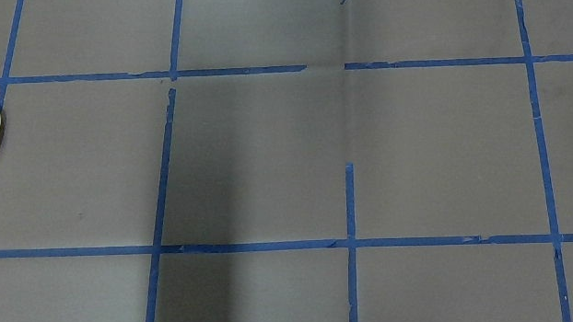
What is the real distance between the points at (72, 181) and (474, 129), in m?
0.527
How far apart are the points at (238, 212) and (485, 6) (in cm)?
44.1
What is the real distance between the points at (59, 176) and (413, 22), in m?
0.517
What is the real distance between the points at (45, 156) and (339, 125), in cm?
39.3
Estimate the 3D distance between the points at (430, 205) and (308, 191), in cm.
15.4
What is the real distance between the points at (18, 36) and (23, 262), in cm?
33.0
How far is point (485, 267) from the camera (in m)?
0.767
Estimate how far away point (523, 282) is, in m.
0.755
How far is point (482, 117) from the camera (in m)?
0.842
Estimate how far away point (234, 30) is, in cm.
91.6
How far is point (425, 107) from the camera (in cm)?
85.4
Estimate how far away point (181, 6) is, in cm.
94.2
